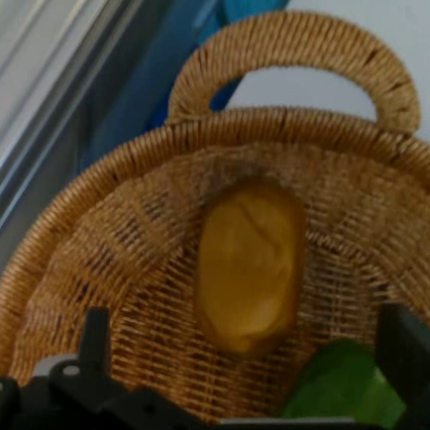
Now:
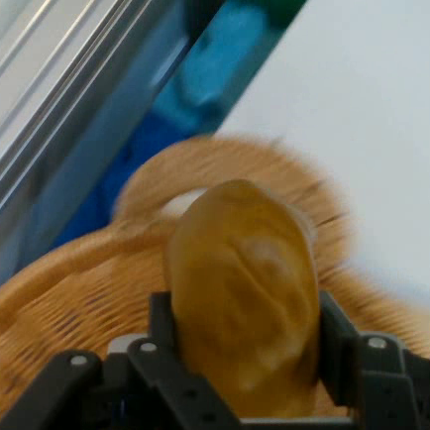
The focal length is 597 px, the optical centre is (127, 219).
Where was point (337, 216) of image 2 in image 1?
[400, 84]
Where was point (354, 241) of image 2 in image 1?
[421, 134]
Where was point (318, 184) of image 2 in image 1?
[374, 51]
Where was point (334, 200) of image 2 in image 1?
[392, 67]
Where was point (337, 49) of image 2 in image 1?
out of view
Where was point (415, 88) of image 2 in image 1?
out of view
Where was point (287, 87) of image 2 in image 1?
out of view
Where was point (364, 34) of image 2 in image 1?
out of view
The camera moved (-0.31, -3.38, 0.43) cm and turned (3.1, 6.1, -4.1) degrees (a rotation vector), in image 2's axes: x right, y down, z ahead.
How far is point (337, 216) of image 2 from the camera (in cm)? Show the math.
In image 1: (400, 84)
Lens distortion: small
With the camera's turn undone = (400, 84) rotated by (-3.1, -6.1, 4.1) degrees = (332, 139)
Parallax in y = 139 - 216 = -77 px
Pixels from centre = 139 - 219 = -80 px
Depth = (focal length * move down - pixels from centre * move ahead) / parallax = (597 * (-3.38) - (-80) * 0.43) / (-77) = (-2017.86 - (-34.4)) / (-77) = -1983.46 / (-77) = 25.8 cm
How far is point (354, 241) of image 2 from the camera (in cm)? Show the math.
In image 1: (421, 134)
Lens distortion: too large to triangulate
Depth ≈ 38.1 cm
